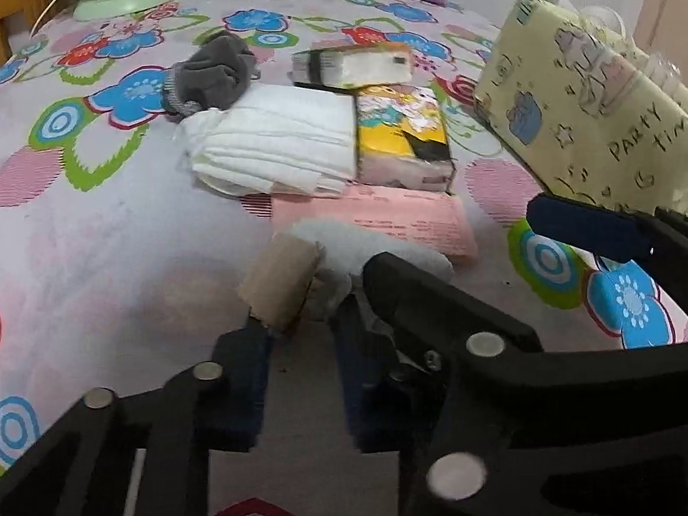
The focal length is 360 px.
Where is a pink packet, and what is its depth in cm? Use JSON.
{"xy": [431, 219], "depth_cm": 15.3}
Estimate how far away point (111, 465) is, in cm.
5.1
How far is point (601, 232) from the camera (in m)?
0.104
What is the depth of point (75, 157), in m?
0.184
